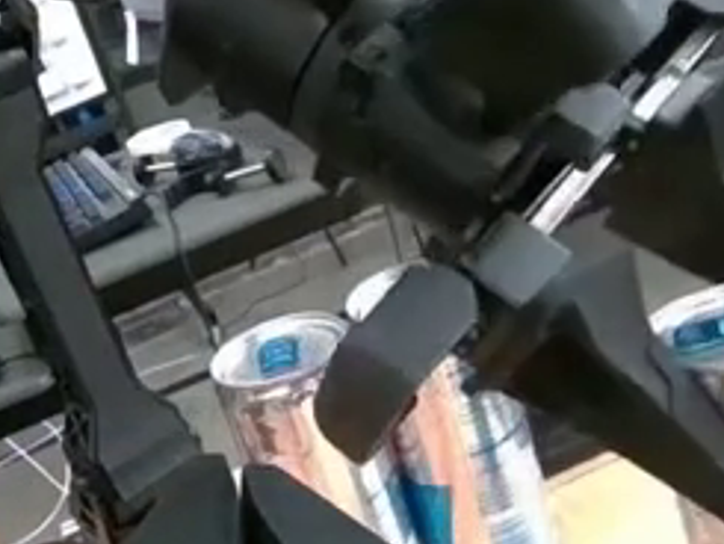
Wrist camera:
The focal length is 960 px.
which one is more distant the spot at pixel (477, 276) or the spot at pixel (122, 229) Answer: the spot at pixel (122, 229)
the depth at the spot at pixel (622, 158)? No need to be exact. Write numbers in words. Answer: thirty centimetres
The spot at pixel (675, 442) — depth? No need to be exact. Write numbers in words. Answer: twenty-six centimetres
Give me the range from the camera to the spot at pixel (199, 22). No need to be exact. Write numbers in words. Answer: twenty-nine centimetres
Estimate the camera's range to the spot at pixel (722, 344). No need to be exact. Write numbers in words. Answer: twenty-seven centimetres
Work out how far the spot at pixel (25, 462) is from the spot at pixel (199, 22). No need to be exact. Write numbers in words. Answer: two hundred sixty-three centimetres
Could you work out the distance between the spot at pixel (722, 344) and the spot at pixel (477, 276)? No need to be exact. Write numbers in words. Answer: seven centimetres
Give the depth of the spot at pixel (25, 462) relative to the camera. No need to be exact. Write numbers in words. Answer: two hundred sixty-seven centimetres
